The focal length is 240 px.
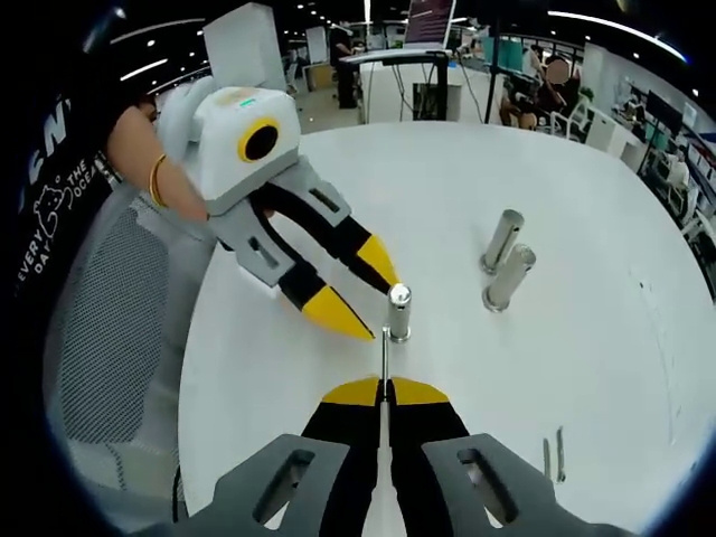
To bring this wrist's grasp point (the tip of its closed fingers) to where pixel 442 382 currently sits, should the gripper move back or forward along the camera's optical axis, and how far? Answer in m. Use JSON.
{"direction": "forward", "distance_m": 0.034}

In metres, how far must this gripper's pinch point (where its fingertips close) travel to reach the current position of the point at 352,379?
0.048

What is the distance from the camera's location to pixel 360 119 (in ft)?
8.097

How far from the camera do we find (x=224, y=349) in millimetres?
185

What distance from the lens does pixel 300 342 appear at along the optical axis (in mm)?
186

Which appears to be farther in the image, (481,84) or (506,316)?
(481,84)

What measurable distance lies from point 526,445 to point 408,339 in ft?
0.446

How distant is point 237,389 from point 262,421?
0.120ft

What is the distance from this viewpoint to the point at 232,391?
0.162 metres

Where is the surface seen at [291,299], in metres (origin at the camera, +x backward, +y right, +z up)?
(-0.138, -0.049, -0.016)

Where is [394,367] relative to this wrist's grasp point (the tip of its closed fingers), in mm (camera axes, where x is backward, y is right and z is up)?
(-44, 13, -9)

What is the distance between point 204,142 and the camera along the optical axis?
3.20 inches

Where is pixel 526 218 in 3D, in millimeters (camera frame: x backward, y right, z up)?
(-252, 196, 70)

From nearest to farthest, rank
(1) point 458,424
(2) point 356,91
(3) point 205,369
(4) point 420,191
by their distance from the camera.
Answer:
(1) point 458,424
(3) point 205,369
(4) point 420,191
(2) point 356,91

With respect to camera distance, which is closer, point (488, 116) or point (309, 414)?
point (309, 414)

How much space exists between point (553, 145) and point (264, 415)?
2.414 ft

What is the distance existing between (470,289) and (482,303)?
0.059 ft

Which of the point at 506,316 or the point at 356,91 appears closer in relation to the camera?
the point at 506,316

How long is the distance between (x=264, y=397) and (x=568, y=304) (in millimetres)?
295

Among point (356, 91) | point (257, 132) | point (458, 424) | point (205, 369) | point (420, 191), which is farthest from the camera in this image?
point (356, 91)

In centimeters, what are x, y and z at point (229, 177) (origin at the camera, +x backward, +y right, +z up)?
(-10.5, -7.8, 5.3)

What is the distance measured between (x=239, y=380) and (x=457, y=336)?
0.187 metres

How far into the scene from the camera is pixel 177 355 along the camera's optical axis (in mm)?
225

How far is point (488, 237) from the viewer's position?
236 millimetres

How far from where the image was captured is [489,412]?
5.50 inches

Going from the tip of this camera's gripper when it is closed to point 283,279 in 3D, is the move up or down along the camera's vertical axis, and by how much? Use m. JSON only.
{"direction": "up", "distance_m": 0.059}

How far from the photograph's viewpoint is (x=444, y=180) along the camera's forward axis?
0.303 meters
